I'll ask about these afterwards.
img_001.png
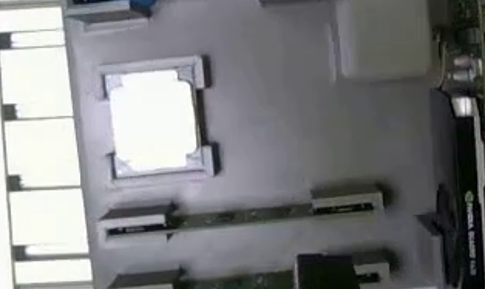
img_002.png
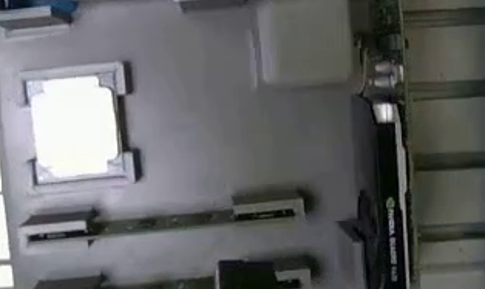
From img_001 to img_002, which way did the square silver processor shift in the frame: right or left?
left
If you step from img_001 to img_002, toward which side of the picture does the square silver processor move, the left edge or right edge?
left edge
